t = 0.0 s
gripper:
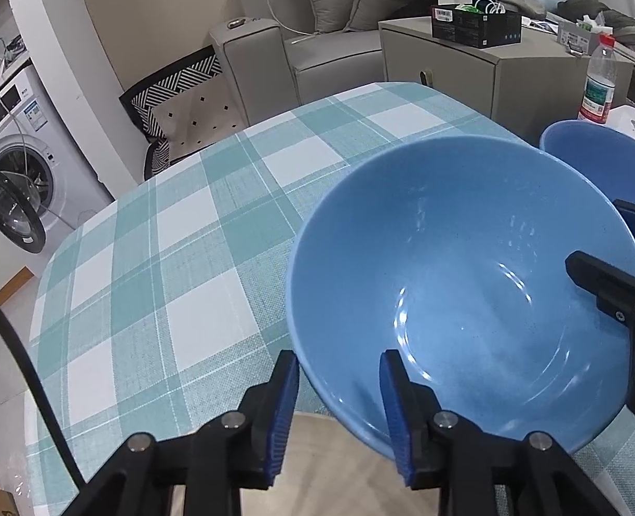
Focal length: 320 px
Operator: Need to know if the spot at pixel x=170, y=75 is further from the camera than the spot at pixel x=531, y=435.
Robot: Yes
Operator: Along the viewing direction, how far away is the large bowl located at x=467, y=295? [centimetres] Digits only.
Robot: 17.9
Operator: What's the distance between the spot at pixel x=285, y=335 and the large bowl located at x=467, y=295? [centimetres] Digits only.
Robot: 12.9
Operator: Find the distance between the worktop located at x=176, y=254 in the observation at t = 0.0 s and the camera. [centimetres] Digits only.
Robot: 31.3
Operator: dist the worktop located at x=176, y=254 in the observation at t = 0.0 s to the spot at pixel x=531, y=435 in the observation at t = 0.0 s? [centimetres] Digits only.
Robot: 33.0
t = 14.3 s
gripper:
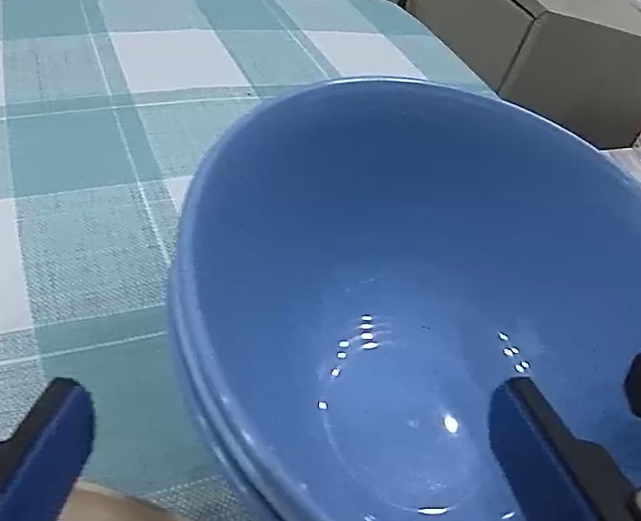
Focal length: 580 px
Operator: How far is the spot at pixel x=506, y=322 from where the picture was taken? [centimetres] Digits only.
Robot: 20.5
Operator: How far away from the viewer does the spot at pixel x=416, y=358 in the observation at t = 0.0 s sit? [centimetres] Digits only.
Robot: 16.7
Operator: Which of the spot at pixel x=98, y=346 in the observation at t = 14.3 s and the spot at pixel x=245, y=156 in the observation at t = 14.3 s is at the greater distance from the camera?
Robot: spot at pixel x=98, y=346 in the observation at t = 14.3 s
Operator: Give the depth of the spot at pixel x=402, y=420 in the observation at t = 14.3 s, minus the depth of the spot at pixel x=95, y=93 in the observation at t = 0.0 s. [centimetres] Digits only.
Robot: -74.7
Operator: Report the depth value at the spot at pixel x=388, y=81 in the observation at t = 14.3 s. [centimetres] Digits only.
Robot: 17.6
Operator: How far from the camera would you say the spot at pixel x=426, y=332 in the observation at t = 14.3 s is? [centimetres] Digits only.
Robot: 20.5
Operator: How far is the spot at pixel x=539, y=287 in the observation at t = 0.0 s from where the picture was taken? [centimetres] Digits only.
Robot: 15.6
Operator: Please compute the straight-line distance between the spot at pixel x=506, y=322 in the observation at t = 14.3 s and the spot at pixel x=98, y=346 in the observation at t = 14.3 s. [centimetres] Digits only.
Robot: 15.2
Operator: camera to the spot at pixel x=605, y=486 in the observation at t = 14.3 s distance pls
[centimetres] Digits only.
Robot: 7.6
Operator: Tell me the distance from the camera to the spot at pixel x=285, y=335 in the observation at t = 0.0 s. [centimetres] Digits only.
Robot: 22.8
